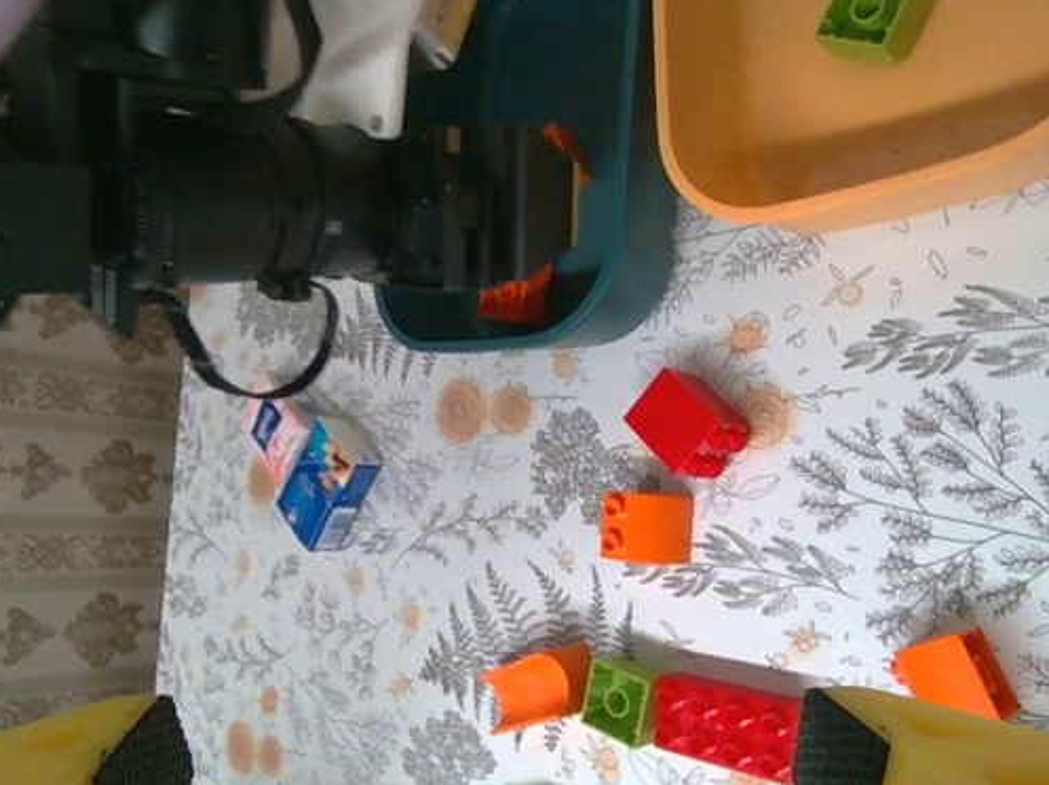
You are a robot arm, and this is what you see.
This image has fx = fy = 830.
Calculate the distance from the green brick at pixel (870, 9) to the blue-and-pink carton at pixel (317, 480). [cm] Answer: 39.7 centimetres.
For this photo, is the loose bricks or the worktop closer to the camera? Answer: The worktop.
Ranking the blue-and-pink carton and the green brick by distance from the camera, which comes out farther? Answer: The blue-and-pink carton.
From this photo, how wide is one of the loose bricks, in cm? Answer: 5.0 centimetres.
